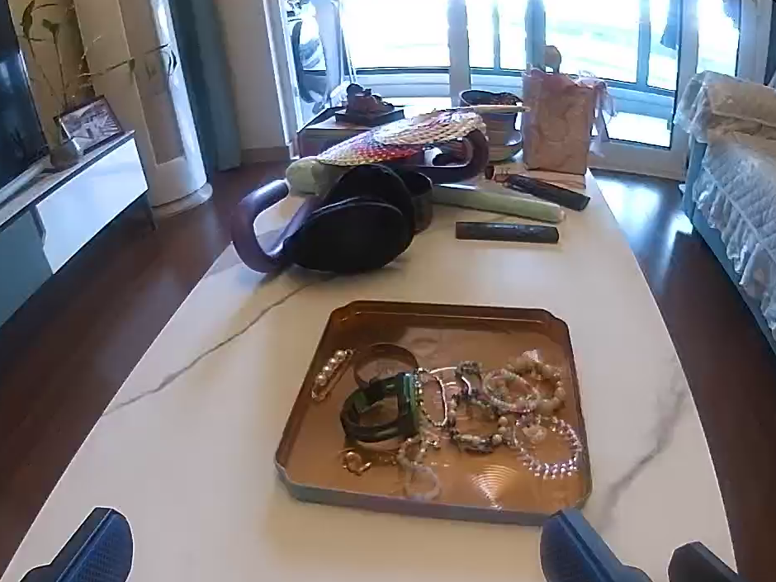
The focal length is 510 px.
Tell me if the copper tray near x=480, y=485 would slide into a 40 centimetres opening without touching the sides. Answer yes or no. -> Yes.
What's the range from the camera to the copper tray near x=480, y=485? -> From where the picture was taken, the copper tray near x=480, y=485 is about 14.9 inches away.
